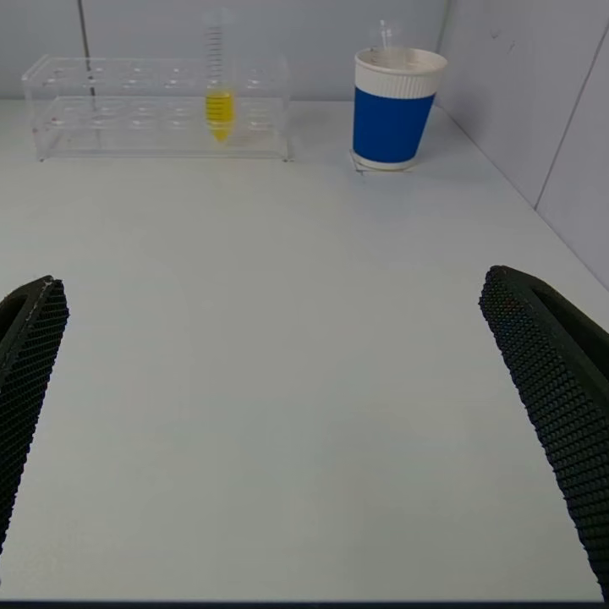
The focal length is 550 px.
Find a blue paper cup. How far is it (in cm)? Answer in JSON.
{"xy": [398, 73], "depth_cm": 44.1}
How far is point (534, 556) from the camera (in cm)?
21.8
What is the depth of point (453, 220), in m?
0.433
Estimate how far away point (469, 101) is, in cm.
57.2
